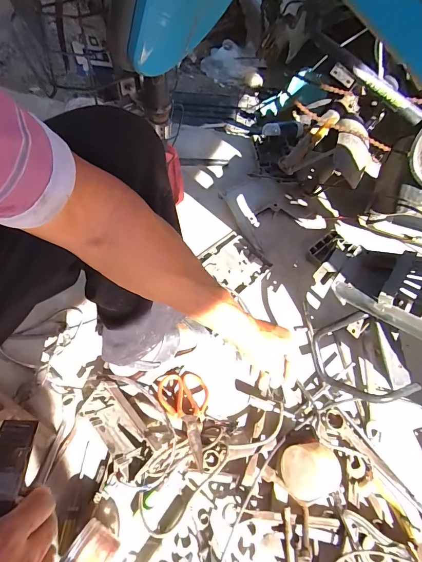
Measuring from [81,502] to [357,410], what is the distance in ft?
1.860

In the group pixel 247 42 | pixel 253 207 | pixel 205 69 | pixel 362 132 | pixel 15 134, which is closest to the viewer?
pixel 15 134

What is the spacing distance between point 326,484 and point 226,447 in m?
0.182

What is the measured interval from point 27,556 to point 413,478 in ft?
2.293

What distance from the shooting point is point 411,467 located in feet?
2.128

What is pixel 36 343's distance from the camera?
712mm

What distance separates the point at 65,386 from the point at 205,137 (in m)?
0.911

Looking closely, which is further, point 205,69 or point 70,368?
point 205,69

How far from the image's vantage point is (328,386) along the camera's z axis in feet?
2.203

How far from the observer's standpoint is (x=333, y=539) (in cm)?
56.1

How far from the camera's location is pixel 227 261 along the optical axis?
84.8 centimetres

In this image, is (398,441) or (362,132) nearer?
(398,441)

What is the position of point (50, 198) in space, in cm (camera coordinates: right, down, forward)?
(-11.7, -6.1, 23.5)

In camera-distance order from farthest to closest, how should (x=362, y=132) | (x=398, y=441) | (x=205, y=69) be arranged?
(x=205, y=69), (x=362, y=132), (x=398, y=441)

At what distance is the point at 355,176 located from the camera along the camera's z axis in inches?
31.21

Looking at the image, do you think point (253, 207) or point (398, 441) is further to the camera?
point (253, 207)

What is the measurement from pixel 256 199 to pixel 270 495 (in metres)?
0.731

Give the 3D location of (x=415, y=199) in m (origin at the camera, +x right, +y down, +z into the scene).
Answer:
(0.479, -0.192, 0.753)

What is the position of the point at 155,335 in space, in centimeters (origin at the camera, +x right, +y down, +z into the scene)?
(-10.3, 10.2, 60.1)

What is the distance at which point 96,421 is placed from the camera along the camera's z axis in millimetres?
612

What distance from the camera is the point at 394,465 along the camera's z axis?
639 millimetres

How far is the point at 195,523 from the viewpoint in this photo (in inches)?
22.25

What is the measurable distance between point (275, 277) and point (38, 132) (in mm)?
694
